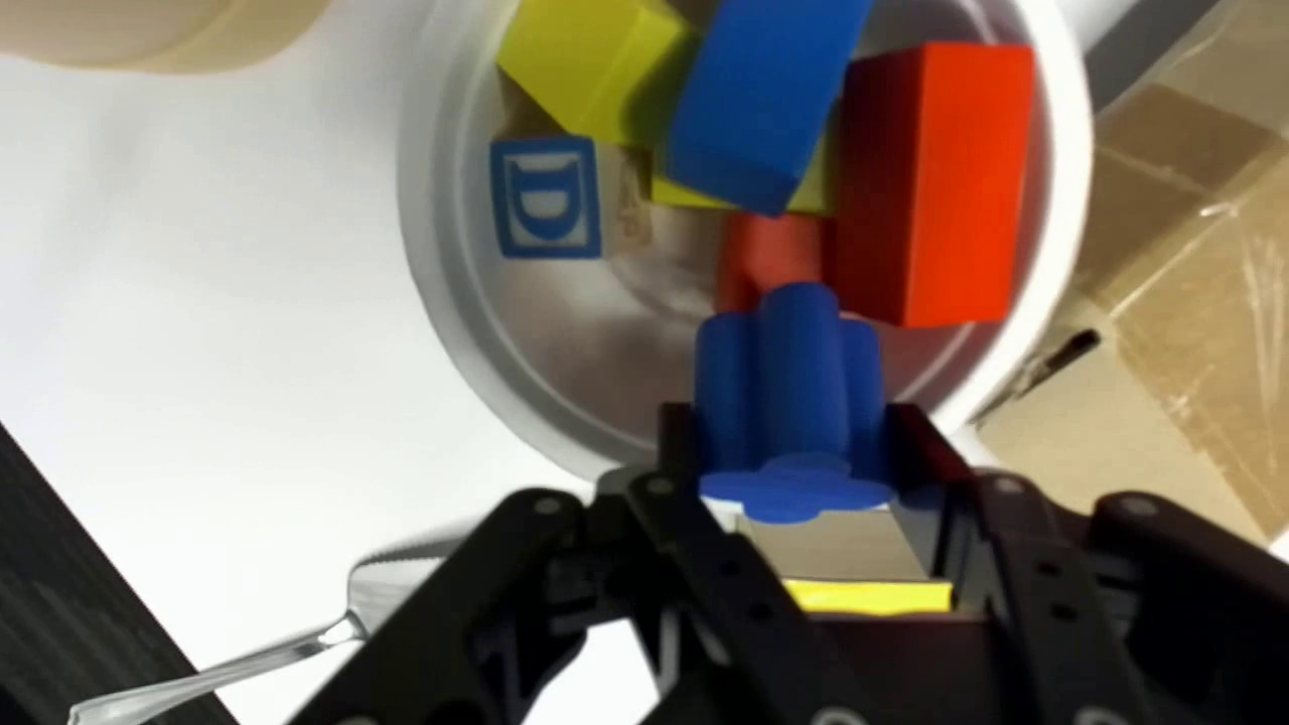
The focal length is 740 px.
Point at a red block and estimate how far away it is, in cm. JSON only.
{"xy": [966, 186], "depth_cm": 16.1}
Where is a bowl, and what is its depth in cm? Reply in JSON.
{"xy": [458, 336], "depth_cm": 17.7}
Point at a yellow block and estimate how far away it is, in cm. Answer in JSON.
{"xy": [600, 66], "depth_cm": 15.8}
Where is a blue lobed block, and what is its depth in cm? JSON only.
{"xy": [800, 388], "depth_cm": 14.9}
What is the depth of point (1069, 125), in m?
0.167
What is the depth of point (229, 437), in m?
0.252
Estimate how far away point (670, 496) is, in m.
0.122
